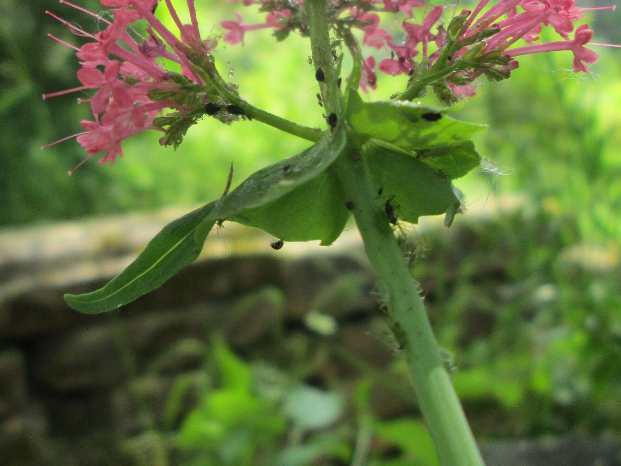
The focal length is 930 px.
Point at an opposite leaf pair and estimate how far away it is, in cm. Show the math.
Position in the image: (316, 193)
Edges: (66, 295), (477, 127)
Apparent span = √((477 - 66)² + (295 - 127)²) = 444 px
True span ≈ 6.6 cm
Distance from the camera = focal length × true span / apparent span = 930 × 6.6 / 444 = 13.8 cm
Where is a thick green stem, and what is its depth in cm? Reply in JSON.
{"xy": [422, 350], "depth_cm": 13.2}
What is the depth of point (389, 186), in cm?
14.3
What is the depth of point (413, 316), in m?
0.133
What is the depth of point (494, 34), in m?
0.147
